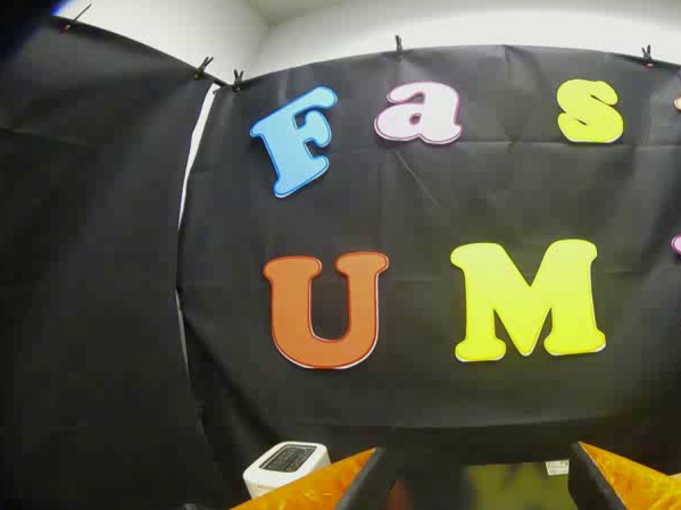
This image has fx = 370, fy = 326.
Input: At what distance from the camera does the spot at 354,239 appear? Answer in inches.
Output: Roughly 32.4 inches.
Input: Range to the spot at 422,270? Answer in inches.
Output: Roughly 29.8 inches.
Input: depth of the spot at 425,239
Answer in inches.
Output: Roughly 30.2 inches.
Input: How far away from the viewer does the spot at 629,249 sit? Answer in inches.
Output: Roughly 23.6 inches.
Input: More than 50 inches between the camera and the spot at 439,195?
Output: No.
Input: Estimate how far from the lens the spot at 662,200 is. Answer in inches.
Output: Roughly 22.5 inches.
Input: Quick check: how far is the spot at 325,298 from the spot at 422,270? Answer in inches.
Output: Roughly 9.0 inches.
Input: need distance the spot at 662,200 to the spot at 354,239
Answer in inches.
Output: Roughly 28.5 inches.
